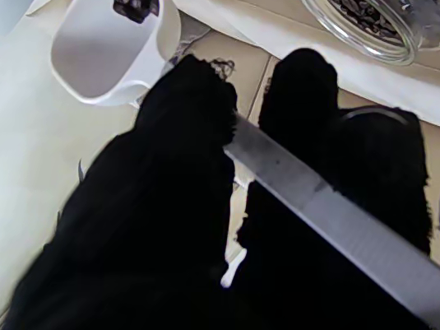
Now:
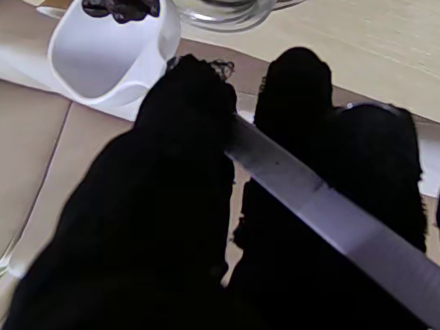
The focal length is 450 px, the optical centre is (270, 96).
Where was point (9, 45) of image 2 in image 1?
[232, 4]
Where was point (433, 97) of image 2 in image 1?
out of view
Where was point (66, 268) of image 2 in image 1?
on the gripper
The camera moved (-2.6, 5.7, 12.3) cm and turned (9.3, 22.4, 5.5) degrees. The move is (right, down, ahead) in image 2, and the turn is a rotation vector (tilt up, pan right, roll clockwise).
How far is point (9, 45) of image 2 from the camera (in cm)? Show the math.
Same point in image 1: (232, 4)
Lens distortion: small
Without the rotation = (232, 4) rotated by (-9.3, -22.4, -5.5) degrees = (35, 86)
Parallax in y = 86 - 45 = 41 px
Pixels from centre = 86 - 96 = -10 px
Depth = (focal length * move down - pixels from centre * move ahead) / parallax = (450 * 5.7 - (-10) * 12.3) / 41 = (2565 - (-123)) / 41 = 2688 / 41 = 65.6 cm
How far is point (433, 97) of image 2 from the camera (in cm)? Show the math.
Same point in image 1: out of view, so can't triangulate
Depth by eye ~ 41.5 cm
